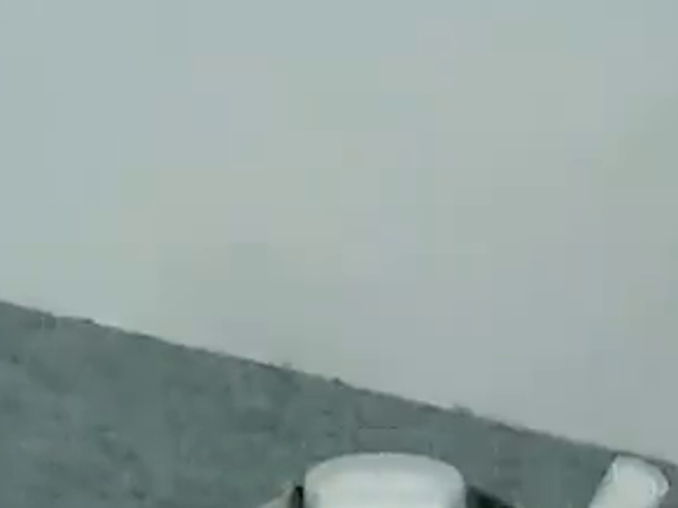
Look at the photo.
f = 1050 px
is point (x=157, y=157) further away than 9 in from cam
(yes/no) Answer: yes
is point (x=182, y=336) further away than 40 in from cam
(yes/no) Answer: no
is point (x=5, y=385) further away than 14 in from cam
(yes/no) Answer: yes
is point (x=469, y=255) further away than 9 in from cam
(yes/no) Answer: yes
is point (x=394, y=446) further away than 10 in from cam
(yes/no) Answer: yes
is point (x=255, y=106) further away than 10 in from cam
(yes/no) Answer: yes
